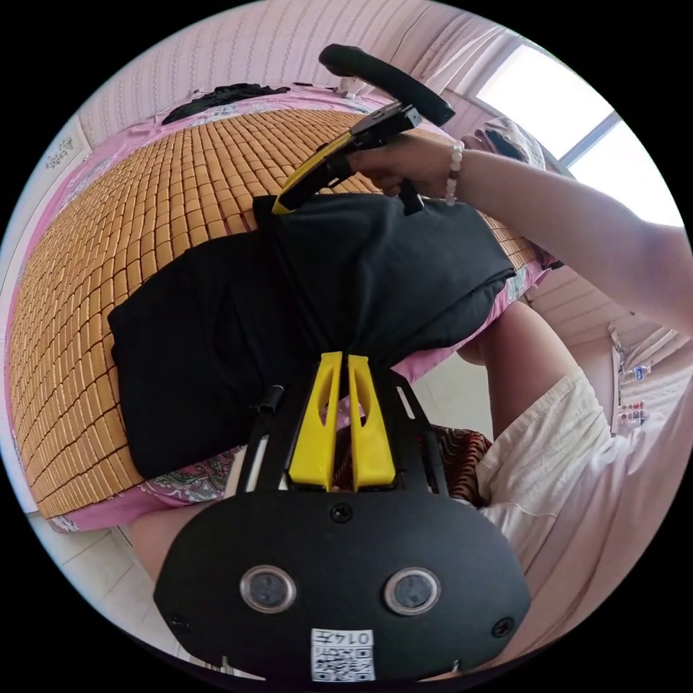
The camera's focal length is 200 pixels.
The estimated depth of the spot at pixel (432, 377) from the camera is 104.8 centimeters.
Depth-wise, of the spot at pixel (235, 312) and the spot at pixel (344, 189), the nearer is the spot at pixel (235, 312).
The depth of the spot at pixel (514, 306) is 43.4 centimeters.
The estimated depth of the spot at pixel (388, 208) from the camera is 30.0 centimeters.
